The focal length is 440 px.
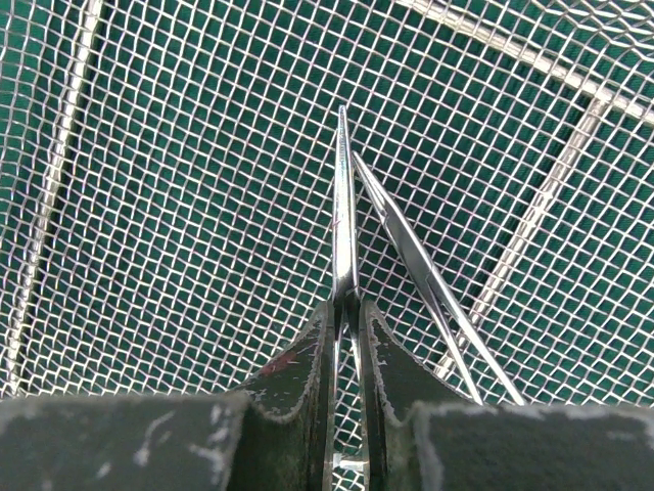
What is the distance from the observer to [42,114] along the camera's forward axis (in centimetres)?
16.0

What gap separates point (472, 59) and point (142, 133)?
0.111 m

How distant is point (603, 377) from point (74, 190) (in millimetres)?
198

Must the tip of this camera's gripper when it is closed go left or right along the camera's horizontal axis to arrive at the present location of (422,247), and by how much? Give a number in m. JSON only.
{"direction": "right", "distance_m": 0.024}

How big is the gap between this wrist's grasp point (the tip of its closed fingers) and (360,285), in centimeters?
0.9

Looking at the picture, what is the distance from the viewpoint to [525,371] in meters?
0.151

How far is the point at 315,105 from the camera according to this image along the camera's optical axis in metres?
0.140

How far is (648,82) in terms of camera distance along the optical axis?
0.121 m

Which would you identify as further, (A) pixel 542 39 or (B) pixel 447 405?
(A) pixel 542 39

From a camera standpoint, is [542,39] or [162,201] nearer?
[542,39]

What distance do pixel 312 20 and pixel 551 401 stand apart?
5.91 inches

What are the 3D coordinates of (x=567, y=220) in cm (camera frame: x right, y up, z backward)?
(7.8, 0.8, -13.6)

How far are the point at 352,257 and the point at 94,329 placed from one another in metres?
0.111

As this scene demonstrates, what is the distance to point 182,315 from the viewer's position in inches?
6.66

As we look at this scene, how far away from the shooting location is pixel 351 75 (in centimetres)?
13.7

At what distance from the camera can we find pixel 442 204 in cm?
14.0

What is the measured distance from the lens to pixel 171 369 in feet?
0.583

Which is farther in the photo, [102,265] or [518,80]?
[102,265]

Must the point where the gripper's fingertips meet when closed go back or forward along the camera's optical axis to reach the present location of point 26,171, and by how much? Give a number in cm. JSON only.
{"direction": "forward", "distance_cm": 2.0}

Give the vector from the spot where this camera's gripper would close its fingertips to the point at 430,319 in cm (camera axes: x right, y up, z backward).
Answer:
(2.8, -0.4, -0.2)

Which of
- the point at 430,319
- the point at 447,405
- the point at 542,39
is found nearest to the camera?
the point at 447,405

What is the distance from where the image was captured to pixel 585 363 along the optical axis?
0.145 meters

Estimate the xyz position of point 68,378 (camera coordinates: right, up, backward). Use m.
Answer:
(-0.105, -0.055, -0.188)

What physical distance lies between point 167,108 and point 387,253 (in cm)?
8.8

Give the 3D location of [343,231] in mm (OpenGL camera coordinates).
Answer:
(6, 4, -141)

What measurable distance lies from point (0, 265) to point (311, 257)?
0.123 metres

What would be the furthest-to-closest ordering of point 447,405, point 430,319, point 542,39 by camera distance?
point 430,319
point 542,39
point 447,405
